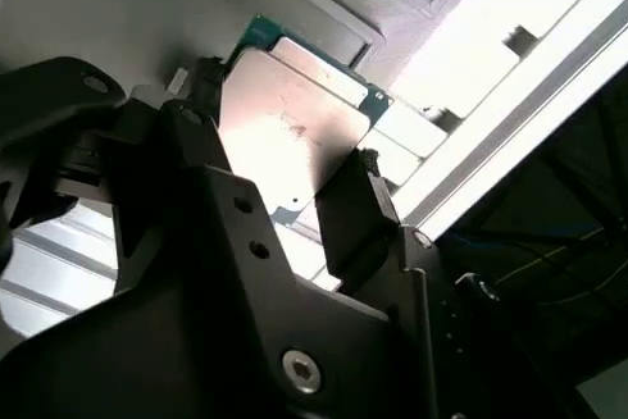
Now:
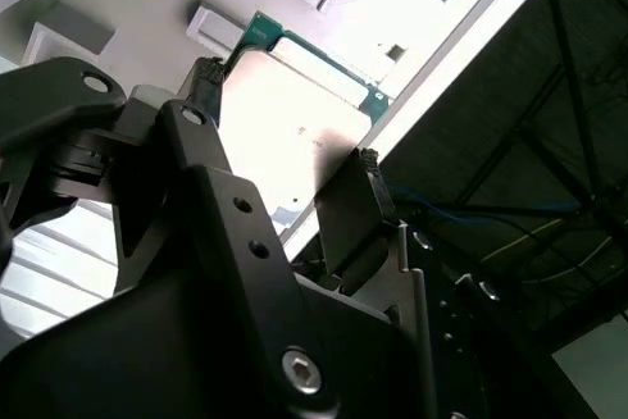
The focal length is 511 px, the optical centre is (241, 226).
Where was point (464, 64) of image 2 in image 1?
[540, 138]
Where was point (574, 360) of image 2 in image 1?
[597, 396]
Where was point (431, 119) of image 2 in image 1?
hidden
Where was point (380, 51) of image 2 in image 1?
[427, 120]
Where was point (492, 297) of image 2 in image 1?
on the gripper
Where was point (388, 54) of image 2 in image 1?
[438, 123]
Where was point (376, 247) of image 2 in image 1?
on the gripper
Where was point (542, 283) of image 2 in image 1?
[558, 307]
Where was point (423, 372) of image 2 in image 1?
on the gripper
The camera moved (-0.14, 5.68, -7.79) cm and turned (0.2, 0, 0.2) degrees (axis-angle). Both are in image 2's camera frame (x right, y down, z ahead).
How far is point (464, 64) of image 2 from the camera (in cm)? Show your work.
Match in image 1: (540, 138)
Lens distortion: small
Corrected for the turn = (540, 138) rotated by (-0.2, 0, -0.2) degrees = (540, 139)
Shift in x = 540 − 464 = 76 px
Pixels from centre = 540 − 241 = 299 px
Depth = (focal length × move right − pixels from centre × move ahead) ÷ shift = (511 × (-0.14) − 299 × (-7.79)) ÷ 76 = (-71.54 − (-2329.21)) ÷ 76 = 2257.67 ÷ 76 = 29.7 cm
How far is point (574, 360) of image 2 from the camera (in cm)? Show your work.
Match in image 1: (597, 396)
Lens distortion: small
Corrected for the turn = (597, 396) rotated by (-0.2, 0, -0.2) degrees = (598, 397)
Shift in y = 397 − 360 = 37 px
Pixels from centre = 397 − 226 = 171 px
Depth = (focal length × move down − pixels from centre × move ahead) ÷ shift = (511 × 5.68 − 171 × (-7.79)) ÷ 37 = (2902.48 − (-1332.09)) ÷ 37 = 4234.57 ÷ 37 = 114.4 cm
